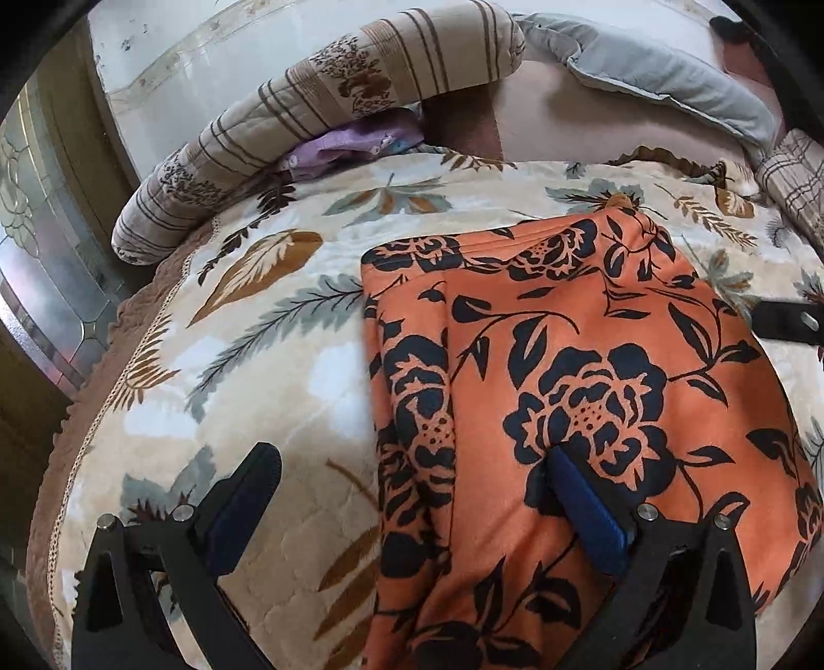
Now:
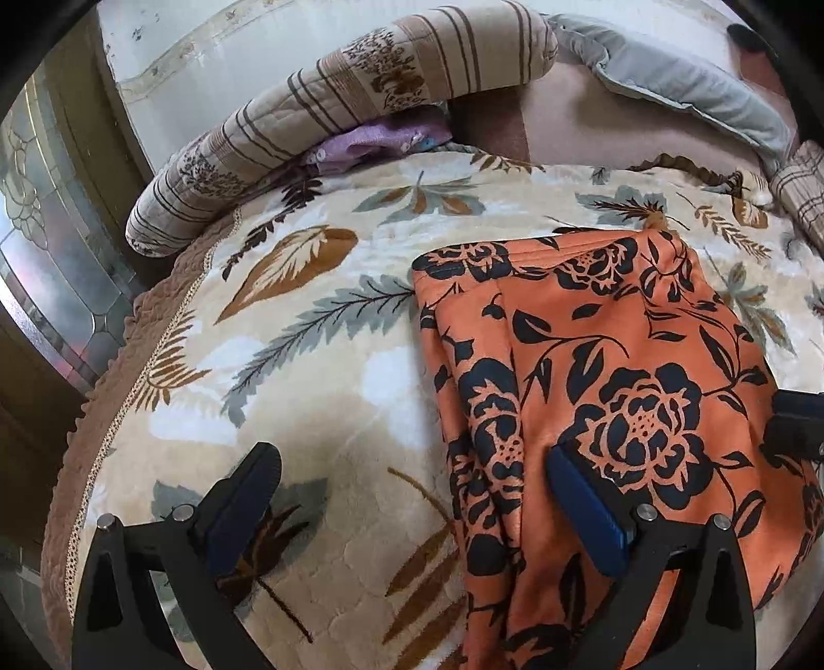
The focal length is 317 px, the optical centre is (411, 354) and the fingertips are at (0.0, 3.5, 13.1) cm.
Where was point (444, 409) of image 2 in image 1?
[376, 395]
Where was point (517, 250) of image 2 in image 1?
[469, 242]
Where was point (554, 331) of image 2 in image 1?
[495, 309]
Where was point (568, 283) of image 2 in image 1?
[522, 275]
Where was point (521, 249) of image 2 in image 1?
[473, 241]
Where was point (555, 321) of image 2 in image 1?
[498, 301]
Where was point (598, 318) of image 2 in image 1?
[547, 297]
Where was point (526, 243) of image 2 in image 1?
[479, 234]
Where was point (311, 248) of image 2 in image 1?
[278, 251]
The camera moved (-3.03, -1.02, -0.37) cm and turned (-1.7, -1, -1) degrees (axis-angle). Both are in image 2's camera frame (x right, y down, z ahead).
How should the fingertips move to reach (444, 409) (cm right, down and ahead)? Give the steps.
Same point in image 1: (376, 395)
Lens distortion: small
With the camera's turn undone = (376, 395) rotated by (1.7, 1, 1) degrees = (381, 385)
Parallax in x = 381 - 444 = -63 px
Pixels from centre = 381 - 411 = -30 px
Depth = (focal length * move right - pixels from centre * move ahead) / parallax = (317 * (-3.03) - (-30) * (-0.37)) / (-63) = (-960.51 - 11.1) / (-63) = -971.61 / (-63) = 15.4 cm
Right of the camera = (x - centre x) * depth / focal length = (444 - 411) * 15.4 / 317 = 1.6 cm
Down from the camera = (y - centre y) * depth / focal length = (409 - 354) * 15.4 / 317 = 2.7 cm
From the fingertips = (right, down, depth) - fingertips = (1.6, 2.7, 15.4) - (0.0, 3.5, 13.1) = (1.6, -0.8, 2.3) cm
Would closing now pinch that exact spot? no
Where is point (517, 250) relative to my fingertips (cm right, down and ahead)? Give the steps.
Same point in image 1: (469, 242)
Lens distortion: too large to triangulate
Estimated depth ~ 20.9 cm
Right of the camera ~ 7.7 cm
Down from the camera ~ -7.4 cm
From the fingertips = (right, down, depth) - fingertips = (7.7, -7.4, 20.9) - (0.0, 3.5, 13.1) = (7.7, -10.9, 7.8) cm
Would closing now pinch that exact spot? no
